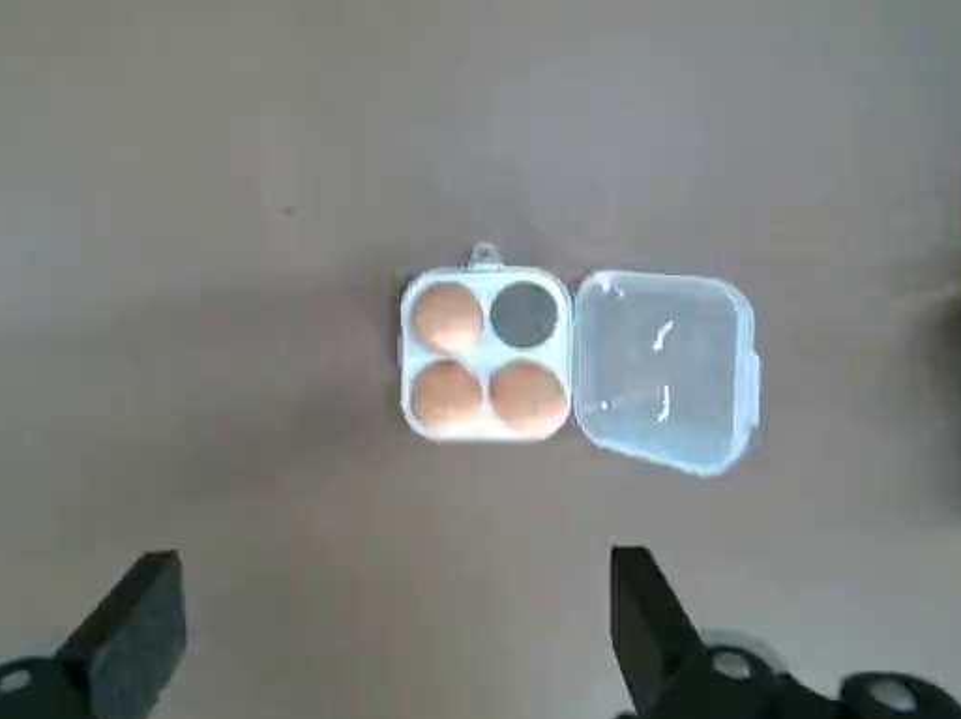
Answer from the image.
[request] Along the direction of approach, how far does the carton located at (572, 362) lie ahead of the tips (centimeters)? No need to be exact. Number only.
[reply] 28
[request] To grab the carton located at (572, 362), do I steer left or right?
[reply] right
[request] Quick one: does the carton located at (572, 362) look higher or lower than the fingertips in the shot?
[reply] higher
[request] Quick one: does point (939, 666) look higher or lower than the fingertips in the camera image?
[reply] lower
